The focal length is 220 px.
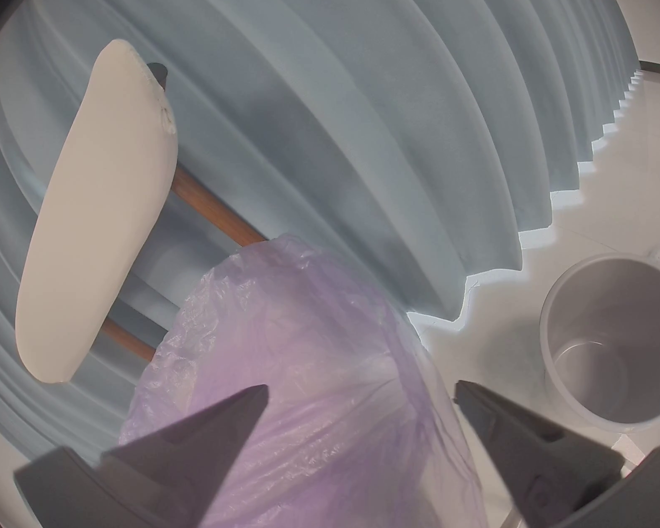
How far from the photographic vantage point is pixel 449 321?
0.51 m

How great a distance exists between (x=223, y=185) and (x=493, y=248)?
0.56 meters

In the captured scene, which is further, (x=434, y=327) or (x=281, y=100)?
(x=434, y=327)

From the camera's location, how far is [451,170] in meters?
0.35

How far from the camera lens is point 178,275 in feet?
1.11

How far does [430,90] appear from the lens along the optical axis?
10.47 inches

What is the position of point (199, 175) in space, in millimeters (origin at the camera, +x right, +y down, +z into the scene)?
(-170, -114, 251)

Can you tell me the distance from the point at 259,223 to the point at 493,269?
56.5 cm

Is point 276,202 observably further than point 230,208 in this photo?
Yes

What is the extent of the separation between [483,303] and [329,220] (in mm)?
442

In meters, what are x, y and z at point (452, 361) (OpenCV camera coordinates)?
(0.291, 0.235, 0.440)

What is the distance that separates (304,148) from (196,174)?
15.5 centimetres

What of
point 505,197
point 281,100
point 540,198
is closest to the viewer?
point 281,100

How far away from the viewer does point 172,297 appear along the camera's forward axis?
13.55 inches

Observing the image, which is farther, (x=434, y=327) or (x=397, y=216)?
(x=434, y=327)

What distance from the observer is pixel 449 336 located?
0.49 metres

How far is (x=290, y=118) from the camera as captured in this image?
0.27 meters

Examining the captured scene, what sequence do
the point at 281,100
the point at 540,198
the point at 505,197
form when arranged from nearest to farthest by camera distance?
the point at 281,100, the point at 505,197, the point at 540,198

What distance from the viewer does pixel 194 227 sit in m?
0.35

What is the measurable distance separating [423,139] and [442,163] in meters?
0.06

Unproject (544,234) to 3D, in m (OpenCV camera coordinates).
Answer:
(0.609, -0.098, 0.443)

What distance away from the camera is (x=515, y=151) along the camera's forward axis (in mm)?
350

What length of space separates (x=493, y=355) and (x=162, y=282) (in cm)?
68.1
